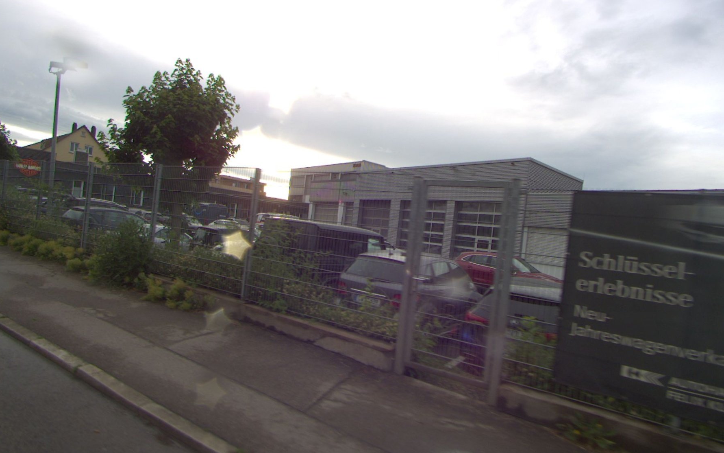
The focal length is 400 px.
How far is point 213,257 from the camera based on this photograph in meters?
7.12

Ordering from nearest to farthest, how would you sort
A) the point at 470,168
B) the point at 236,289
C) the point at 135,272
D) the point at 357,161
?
1. the point at 236,289
2. the point at 135,272
3. the point at 470,168
4. the point at 357,161

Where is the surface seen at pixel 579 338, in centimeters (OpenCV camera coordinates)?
(192, 95, 350)

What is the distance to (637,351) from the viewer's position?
328 centimetres

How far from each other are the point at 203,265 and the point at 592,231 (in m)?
5.59

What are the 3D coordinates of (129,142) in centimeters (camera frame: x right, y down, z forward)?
(-616, -212, 1069)

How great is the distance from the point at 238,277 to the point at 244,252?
0.38 m

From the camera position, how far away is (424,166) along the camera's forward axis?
91.3ft

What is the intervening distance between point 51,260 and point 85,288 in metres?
3.11

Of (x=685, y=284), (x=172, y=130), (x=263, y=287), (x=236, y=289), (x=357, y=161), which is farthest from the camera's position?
(x=357, y=161)

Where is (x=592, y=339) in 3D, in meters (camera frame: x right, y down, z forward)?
(2.02, 0.95, 3.48)

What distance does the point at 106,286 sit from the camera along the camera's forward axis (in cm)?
684

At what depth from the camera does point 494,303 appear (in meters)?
3.92

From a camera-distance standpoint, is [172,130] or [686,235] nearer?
[686,235]

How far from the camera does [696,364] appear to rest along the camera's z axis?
10.0ft

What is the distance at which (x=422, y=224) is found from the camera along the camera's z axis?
4411mm

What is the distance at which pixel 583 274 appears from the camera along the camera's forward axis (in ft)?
11.7

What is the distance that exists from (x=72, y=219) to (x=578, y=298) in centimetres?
985

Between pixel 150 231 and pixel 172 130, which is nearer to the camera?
pixel 150 231

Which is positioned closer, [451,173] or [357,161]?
[451,173]

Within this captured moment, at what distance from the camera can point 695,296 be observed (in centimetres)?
312

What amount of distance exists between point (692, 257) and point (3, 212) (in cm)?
1477

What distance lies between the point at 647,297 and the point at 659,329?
0.25m
